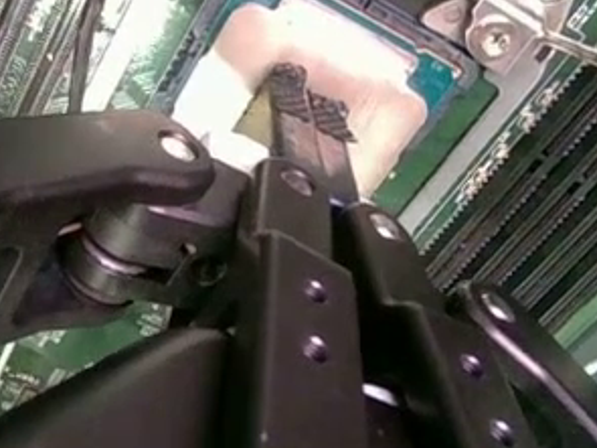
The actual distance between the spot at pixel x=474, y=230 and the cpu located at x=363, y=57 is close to 5.0 cm.
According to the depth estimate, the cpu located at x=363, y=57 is 14.9 cm from the camera.
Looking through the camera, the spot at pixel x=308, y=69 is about 15.0 cm away.
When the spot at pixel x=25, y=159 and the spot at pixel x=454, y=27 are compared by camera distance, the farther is the spot at pixel x=454, y=27.
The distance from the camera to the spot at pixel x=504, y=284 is 18.7 cm.
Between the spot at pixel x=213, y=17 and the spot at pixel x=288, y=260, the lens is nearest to the spot at pixel x=288, y=260.
